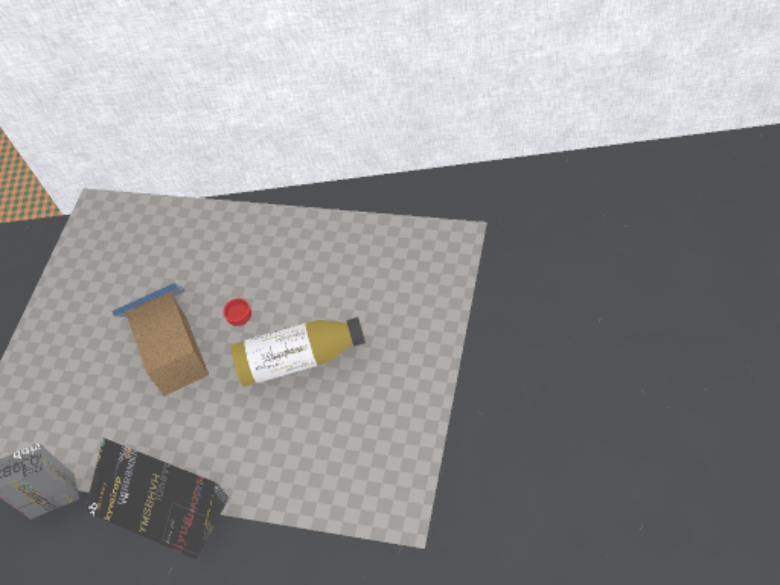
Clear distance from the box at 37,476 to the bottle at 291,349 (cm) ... 20.1
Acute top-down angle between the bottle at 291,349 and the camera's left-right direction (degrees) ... 14
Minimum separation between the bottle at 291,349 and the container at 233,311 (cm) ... 4.1
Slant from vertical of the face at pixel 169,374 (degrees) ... 0
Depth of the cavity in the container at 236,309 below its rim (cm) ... 1.0
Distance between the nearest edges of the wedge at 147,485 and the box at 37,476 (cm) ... 1.2
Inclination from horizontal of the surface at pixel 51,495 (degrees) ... 90
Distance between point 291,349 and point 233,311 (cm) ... 12.2
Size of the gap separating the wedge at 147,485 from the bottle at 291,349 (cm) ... 11.1
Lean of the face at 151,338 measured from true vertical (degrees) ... 90
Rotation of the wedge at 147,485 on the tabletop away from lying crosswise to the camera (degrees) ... 24
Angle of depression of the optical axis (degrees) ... 56
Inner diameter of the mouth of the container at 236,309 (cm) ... 2.8
